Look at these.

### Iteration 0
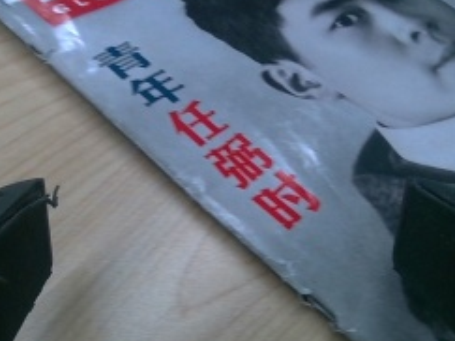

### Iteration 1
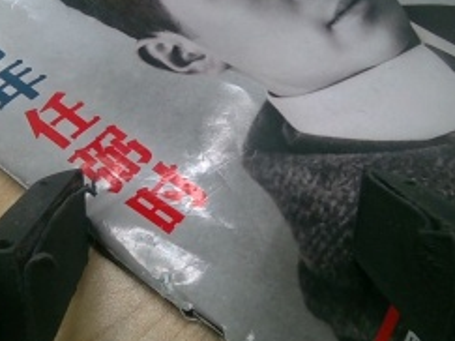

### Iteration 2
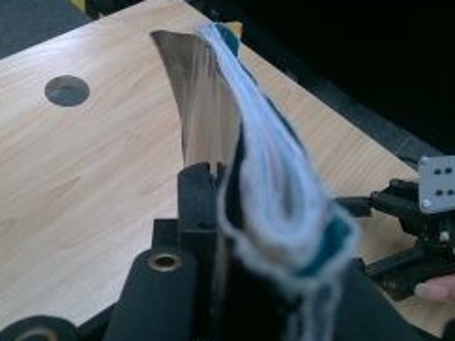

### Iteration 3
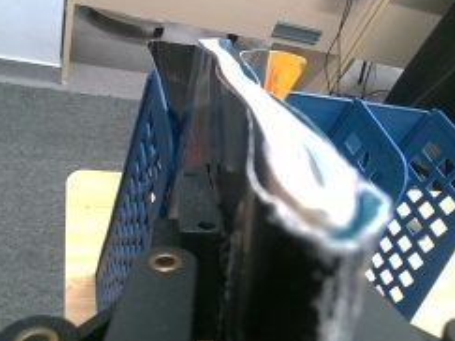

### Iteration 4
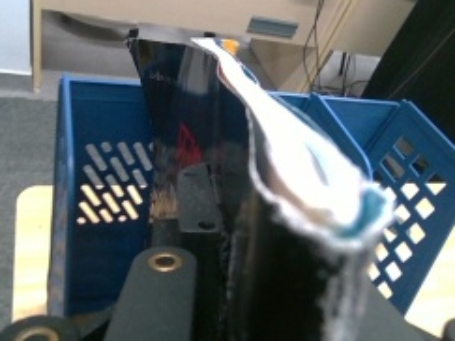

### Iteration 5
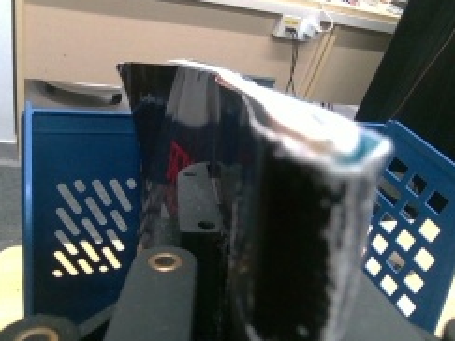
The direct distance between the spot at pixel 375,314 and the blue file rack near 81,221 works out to 22.1 cm.
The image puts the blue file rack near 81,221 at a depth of 25.2 cm.
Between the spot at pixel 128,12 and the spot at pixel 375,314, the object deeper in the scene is the spot at pixel 128,12.
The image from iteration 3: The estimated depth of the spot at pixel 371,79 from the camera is 232.0 cm.
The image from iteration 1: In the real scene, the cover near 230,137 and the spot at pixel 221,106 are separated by 1.2 cm, point to point.
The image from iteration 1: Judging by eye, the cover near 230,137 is 12.1 cm from the camera.
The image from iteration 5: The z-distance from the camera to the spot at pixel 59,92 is 191.5 cm.
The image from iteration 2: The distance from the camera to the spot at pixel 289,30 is 128.5 cm.
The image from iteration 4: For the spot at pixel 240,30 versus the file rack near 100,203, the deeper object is the spot at pixel 240,30.
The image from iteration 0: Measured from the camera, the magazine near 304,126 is 14.6 cm away.
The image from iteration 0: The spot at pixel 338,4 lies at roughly 18.5 cm from the camera.
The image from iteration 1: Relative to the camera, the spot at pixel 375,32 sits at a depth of 15.2 cm.
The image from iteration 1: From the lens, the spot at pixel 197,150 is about 11.7 cm away.
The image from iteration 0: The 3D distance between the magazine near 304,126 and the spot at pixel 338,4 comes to 7.2 cm.
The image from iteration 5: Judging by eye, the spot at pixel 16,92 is 134.7 cm from the camera.
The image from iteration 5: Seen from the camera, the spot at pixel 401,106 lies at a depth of 163.5 cm.
